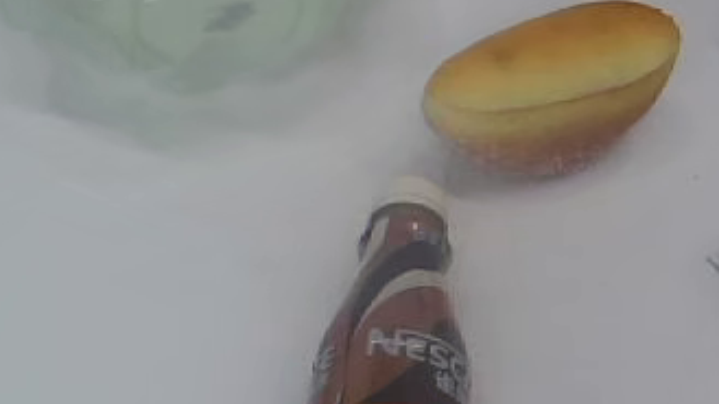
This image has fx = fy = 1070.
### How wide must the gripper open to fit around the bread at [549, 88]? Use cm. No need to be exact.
7 centimetres

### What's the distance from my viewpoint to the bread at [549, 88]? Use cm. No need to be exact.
44 centimetres

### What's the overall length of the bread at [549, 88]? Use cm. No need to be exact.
11 centimetres

